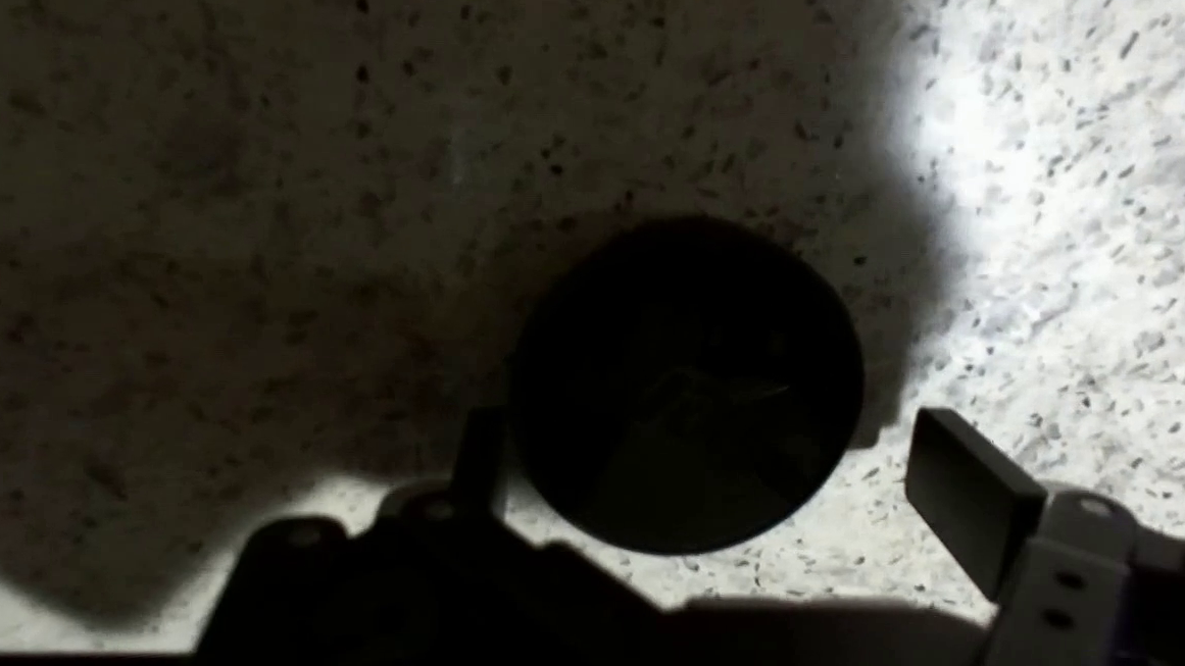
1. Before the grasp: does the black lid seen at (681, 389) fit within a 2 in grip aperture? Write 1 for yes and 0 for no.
0
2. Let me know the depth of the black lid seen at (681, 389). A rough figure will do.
Somewhere near 6 in.
